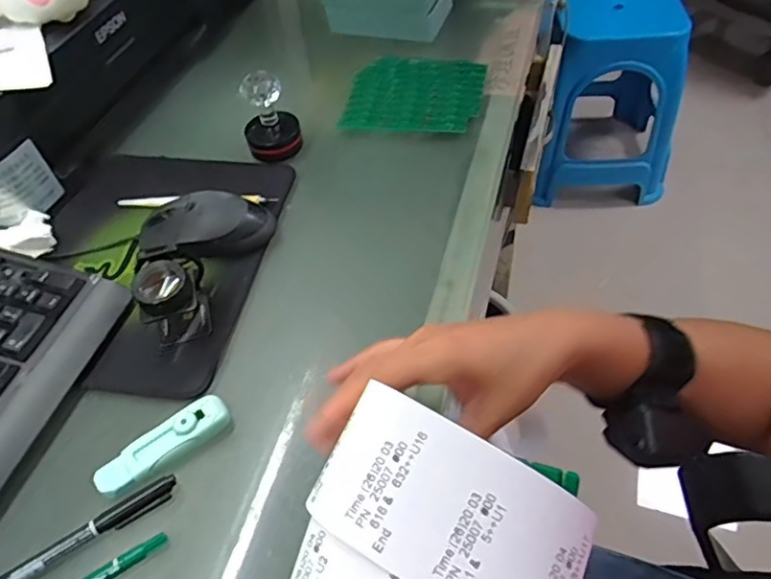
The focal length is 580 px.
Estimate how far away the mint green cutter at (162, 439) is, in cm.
37.6
